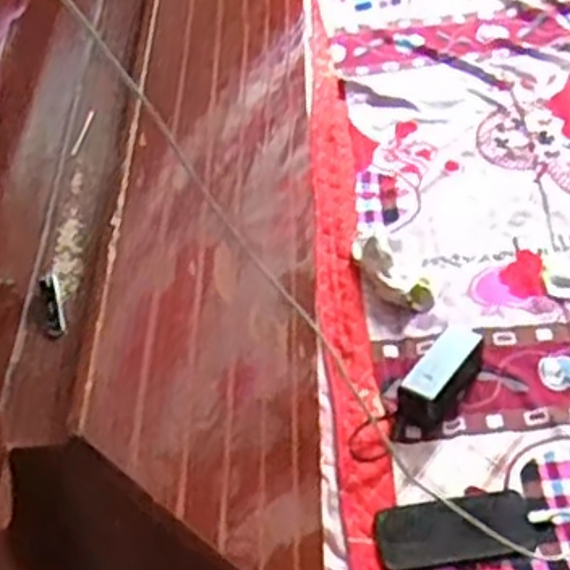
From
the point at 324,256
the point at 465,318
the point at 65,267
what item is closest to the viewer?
the point at 65,267

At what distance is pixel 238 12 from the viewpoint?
1424 mm

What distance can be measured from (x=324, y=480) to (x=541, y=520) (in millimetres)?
244

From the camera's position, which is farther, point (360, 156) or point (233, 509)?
point (360, 156)

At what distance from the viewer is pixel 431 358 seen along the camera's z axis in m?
1.161

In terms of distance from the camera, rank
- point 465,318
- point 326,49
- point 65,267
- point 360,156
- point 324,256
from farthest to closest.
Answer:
point 326,49
point 360,156
point 324,256
point 465,318
point 65,267

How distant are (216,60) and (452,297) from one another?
46.6 cm

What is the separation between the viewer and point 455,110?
1.577m

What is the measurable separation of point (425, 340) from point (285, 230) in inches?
13.02

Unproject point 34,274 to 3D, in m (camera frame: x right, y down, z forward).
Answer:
(-0.216, -0.009, 0.849)

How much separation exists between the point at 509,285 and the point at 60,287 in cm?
67.4

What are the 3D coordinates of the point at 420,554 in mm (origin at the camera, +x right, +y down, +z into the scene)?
(142, 284, 1021)

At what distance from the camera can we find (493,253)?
135.1cm

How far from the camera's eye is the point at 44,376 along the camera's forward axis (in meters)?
0.775

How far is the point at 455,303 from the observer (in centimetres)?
127.8

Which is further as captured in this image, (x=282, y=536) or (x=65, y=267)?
(x=282, y=536)

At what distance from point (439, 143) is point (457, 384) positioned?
1.577ft

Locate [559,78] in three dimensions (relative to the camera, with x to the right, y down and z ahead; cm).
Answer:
(44.9, -33.7, 160.2)

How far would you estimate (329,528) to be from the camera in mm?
1068

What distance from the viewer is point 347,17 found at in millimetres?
1792

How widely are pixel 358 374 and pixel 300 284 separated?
15.8 cm

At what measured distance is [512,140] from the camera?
1.514m

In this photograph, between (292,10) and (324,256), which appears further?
(292,10)
